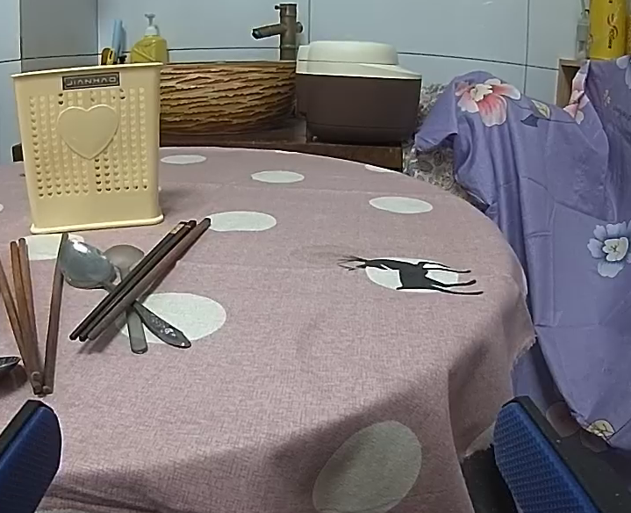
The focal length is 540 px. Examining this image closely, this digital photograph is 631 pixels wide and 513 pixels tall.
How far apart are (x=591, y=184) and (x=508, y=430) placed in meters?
1.021

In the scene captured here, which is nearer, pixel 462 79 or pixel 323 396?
pixel 323 396

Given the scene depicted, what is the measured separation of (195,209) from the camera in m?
0.571

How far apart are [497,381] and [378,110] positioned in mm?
682

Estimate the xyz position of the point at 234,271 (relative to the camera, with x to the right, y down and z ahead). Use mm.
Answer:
(-62, 12, 412)

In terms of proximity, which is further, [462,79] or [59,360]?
[462,79]

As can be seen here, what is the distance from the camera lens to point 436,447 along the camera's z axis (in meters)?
0.290

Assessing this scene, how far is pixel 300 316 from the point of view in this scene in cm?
34.7

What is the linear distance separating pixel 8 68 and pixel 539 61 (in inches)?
53.38

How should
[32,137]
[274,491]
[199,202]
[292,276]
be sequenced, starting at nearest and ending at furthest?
1. [274,491]
2. [292,276]
3. [32,137]
4. [199,202]

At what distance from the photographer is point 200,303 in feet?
1.180

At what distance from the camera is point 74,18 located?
120.7cm

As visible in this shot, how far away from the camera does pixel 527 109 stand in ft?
3.083

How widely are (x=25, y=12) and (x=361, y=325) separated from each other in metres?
1.096

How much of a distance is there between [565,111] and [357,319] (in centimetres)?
99.0

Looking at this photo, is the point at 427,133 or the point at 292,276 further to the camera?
the point at 427,133

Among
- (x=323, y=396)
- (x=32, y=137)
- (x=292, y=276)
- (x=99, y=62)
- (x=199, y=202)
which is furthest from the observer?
(x=99, y=62)

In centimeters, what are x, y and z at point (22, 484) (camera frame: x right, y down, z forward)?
(-5.5, 4.4, 8.5)

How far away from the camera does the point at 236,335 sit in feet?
1.065

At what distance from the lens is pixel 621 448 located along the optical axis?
2.278 feet

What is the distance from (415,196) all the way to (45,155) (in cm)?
42.5

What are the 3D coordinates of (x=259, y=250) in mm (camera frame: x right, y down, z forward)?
(-48, -5, 461)

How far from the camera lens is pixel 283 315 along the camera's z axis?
348 mm
